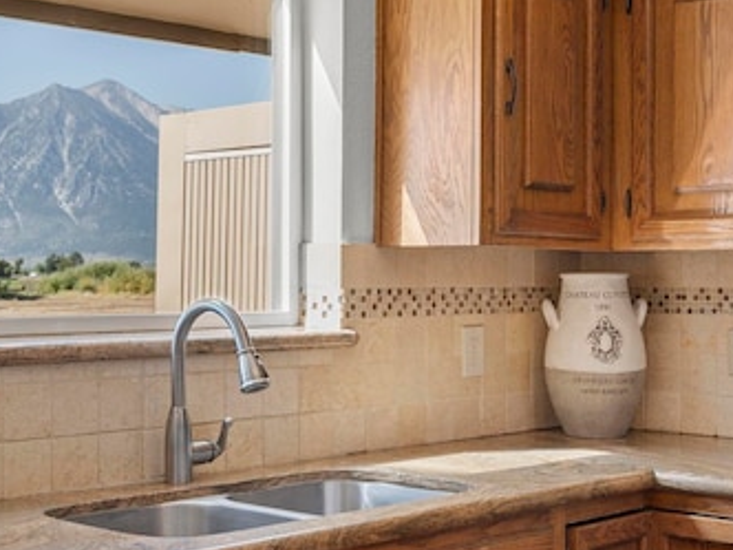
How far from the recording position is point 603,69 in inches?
128

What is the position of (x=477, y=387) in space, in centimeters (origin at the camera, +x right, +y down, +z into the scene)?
(28, 28, 339)

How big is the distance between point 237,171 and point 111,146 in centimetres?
33

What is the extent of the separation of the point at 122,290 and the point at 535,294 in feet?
3.83

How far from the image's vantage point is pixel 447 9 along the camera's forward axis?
120 inches

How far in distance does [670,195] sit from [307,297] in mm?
881

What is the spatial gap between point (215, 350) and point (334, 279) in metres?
0.42

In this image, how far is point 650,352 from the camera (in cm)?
355

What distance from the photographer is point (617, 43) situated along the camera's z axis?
327 cm

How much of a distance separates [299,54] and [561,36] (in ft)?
2.00

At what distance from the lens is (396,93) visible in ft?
10.3

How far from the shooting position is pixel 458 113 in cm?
301

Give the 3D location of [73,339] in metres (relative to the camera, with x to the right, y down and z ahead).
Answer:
(-0.58, 0.13, 2.72)

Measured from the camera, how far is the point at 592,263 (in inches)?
145

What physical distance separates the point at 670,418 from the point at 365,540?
1508mm

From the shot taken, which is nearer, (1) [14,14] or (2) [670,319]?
(1) [14,14]

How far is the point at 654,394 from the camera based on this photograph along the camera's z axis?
3.54 m

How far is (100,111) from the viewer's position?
286cm

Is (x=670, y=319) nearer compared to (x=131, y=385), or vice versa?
(x=131, y=385)

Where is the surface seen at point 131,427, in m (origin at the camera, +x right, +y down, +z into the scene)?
(-0.46, 0.30, 2.69)

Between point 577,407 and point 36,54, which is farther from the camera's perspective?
point 577,407
